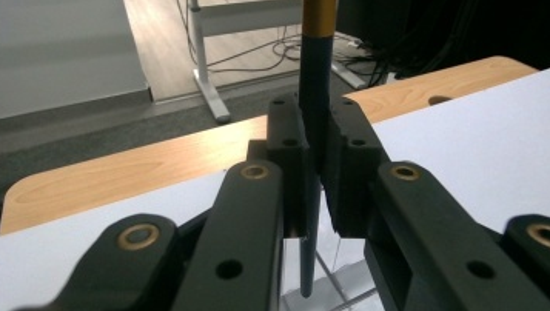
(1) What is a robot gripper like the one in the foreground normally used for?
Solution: It is normally used for grasping, holding and moving objects.
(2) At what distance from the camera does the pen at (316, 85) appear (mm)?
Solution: 98
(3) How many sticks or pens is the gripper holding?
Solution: Just one.
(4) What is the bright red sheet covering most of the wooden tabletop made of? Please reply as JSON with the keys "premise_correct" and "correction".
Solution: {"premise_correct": false, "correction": "The covering on the wooden tabletop is white, not bright red, and its material isn't clear from the photo."}
